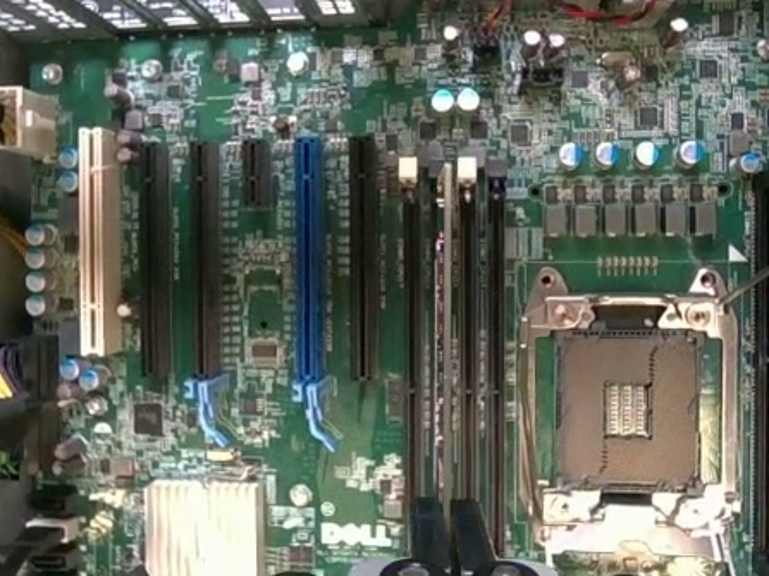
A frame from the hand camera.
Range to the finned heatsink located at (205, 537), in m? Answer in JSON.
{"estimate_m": 0.255}

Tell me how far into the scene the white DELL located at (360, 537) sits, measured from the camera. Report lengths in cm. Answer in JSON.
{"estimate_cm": 25.8}

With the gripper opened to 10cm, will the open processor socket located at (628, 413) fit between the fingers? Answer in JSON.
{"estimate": true}

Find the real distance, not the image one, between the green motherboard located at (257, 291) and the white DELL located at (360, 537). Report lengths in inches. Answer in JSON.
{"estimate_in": 4.0}

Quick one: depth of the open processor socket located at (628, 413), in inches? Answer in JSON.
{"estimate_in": 9.7}

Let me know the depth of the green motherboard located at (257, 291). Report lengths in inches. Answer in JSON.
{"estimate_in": 10.3}

